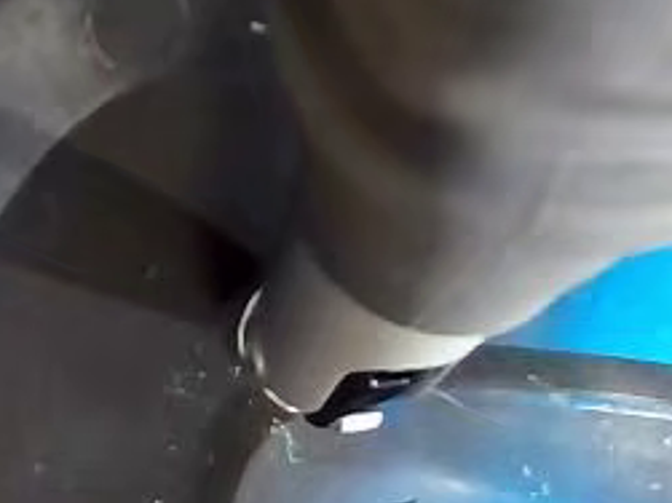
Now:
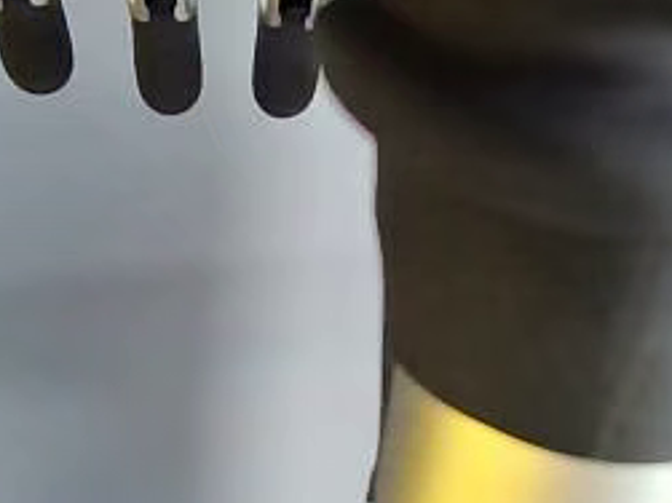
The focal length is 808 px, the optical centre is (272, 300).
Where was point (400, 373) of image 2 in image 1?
on the gripper
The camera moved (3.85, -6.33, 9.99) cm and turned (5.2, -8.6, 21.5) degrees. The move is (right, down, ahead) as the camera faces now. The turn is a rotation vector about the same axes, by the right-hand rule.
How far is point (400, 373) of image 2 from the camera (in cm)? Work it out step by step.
In image 1: it moves with the camera, so can't triangulate
Depth by eye ≈ 8.4 cm
